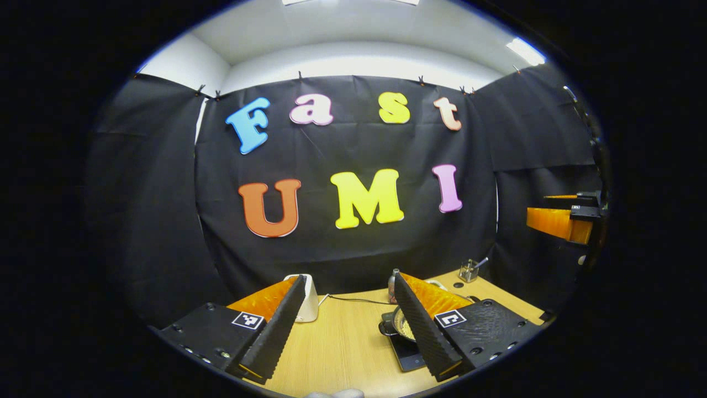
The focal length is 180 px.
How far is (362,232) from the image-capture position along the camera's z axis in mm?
809

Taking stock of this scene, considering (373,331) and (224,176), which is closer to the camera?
(373,331)

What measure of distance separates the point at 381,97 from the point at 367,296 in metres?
1.169

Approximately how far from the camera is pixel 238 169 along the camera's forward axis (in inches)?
28.76

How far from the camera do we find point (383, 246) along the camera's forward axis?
821mm

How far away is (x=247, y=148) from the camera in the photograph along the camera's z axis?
73.6cm

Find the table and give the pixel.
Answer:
(342,342)

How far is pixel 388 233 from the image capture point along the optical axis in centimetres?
82.5

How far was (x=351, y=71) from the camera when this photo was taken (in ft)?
2.735

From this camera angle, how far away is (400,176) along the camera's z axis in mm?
839

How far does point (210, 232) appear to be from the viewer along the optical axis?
67.5 centimetres

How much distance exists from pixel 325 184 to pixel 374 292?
608mm

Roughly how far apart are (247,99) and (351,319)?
1356 millimetres

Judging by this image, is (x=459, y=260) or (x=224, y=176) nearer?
(x=224, y=176)

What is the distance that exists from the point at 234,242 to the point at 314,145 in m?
0.675

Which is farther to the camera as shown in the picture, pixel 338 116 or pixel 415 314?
pixel 338 116

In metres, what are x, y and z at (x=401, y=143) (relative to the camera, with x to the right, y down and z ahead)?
(0.253, -0.348, 0.841)

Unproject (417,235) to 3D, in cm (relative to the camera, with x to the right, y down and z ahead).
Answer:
(33.3, 18.6, 84.0)
